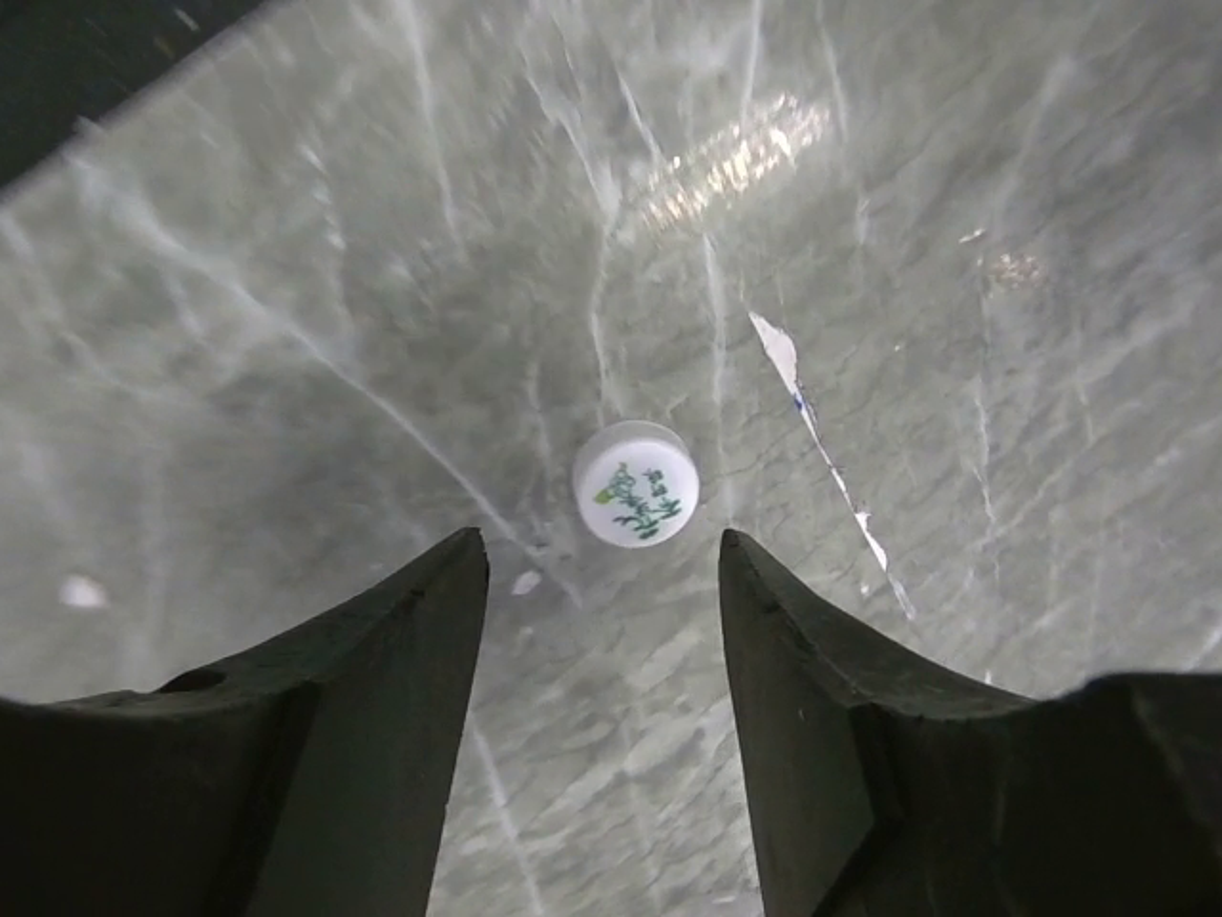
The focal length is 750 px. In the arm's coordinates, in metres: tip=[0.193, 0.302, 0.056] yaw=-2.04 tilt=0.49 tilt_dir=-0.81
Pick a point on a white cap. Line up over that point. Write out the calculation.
White cap: pixel (634, 472)
Going straight down, the gripper lands at: (581, 477)
Gap right in the picture ~ 0.013 m
Gap up in the picture ~ 0.001 m
Picture right, in the arm's axes = (cos(yaw), sin(yaw)) = (cos(-2.04), sin(-2.04)) = (-0.452, -0.892)
Picture up, in the arm's axes = (-sin(yaw), cos(yaw)) = (0.892, -0.452)
Move = gap right * picture right + gap up * picture up = 0.013 * (-0.452, -0.892) + 0.001 * (0.892, -0.452) = (-0.005, -0.012) m
New position = tip + move = (0.193, 0.302) + (-0.005, -0.012) = (0.188, 0.290) m
Distance to move = sqrt((-0.005)**2 + (-0.012)**2) = 0.013 m
Lined up before the move (within 0.02 m)? 0.013 < 0.02, so yes
